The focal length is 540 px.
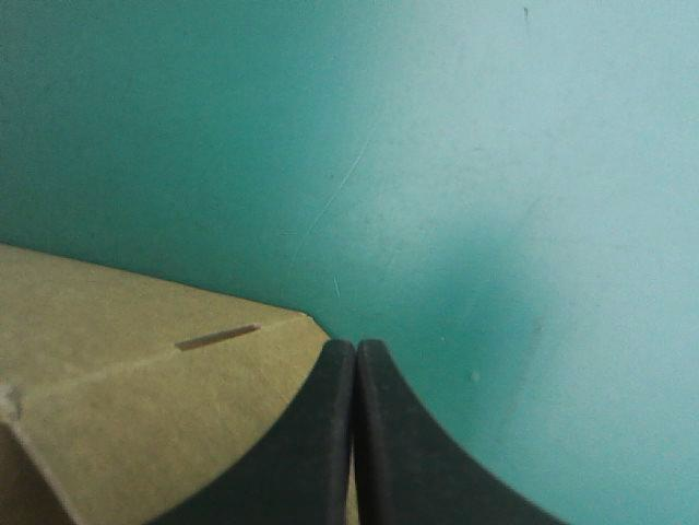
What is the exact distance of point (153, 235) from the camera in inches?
11.49

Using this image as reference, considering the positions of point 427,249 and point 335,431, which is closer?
point 335,431

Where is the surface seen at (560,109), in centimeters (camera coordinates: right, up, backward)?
(9.6, 5.8, -24.6)

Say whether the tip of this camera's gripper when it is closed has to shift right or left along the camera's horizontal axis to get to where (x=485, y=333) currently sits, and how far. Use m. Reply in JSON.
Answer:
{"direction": "right", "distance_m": 0.063}

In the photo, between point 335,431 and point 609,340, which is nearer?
point 335,431

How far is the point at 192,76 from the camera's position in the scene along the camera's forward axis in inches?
11.29

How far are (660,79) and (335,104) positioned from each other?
0.146 m

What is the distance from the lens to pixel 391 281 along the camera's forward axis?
0.866 feet

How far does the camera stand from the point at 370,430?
0.085 m

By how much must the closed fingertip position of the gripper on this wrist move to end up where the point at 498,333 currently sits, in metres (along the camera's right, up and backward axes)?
(0.069, -0.013, -0.130)

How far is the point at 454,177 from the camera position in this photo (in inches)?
10.13

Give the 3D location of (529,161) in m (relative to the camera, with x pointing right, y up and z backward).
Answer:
(0.083, 0.035, -0.249)

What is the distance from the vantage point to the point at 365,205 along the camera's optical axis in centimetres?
26.7

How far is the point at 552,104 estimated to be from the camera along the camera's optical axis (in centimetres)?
24.7

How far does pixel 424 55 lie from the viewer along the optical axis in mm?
261

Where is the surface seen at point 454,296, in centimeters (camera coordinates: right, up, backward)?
(5.1, -2.8, -25.7)

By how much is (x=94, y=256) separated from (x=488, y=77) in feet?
0.745

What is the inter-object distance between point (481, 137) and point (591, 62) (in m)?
0.057

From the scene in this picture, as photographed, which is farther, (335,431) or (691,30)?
(691,30)

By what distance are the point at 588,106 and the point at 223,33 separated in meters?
0.183

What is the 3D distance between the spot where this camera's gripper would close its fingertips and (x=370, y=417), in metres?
0.035

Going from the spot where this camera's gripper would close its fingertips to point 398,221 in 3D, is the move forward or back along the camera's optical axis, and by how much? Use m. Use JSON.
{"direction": "forward", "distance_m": 0.141}

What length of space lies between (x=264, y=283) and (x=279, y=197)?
45 millimetres

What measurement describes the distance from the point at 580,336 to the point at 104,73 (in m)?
0.278

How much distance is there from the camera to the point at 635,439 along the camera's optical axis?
9.39 inches
